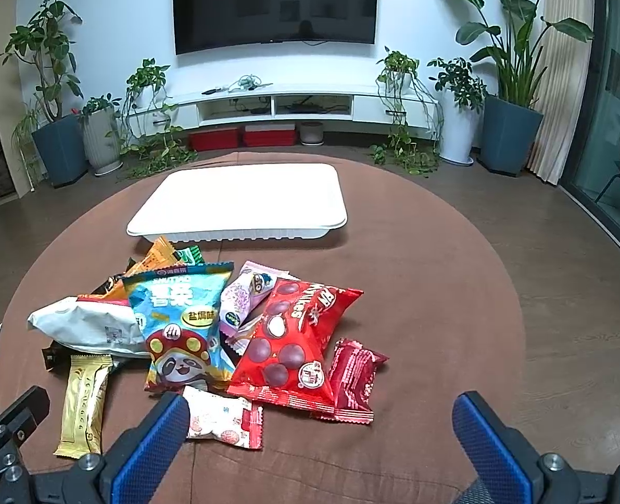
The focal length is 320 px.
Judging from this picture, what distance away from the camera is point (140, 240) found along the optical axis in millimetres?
402

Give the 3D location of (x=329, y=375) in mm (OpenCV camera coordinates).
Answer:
(15, 94, 231)

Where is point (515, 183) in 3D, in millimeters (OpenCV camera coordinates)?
(1592, -607, 2096)

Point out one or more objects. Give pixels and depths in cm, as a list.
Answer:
- round table (424,275): 34.4 cm
- small red-and-white packet (223,418): 19.2 cm
- red chocolate bag (296,342): 21.7 cm

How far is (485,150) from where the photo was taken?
215.7cm

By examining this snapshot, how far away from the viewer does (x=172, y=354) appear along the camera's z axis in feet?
0.67

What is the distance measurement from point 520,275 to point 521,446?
1.46 meters

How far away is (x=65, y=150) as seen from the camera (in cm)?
197.3

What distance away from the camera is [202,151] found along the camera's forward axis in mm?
2304

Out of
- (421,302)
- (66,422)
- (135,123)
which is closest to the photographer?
(66,422)

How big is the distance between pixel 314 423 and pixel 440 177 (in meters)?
2.09

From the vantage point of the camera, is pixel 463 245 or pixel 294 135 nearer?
pixel 463 245

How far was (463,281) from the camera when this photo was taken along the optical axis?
331mm

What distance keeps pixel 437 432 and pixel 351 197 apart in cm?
37.7

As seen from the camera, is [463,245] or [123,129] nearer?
[463,245]

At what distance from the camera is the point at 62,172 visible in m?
2.09

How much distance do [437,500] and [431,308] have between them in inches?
7.37

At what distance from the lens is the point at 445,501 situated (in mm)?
147
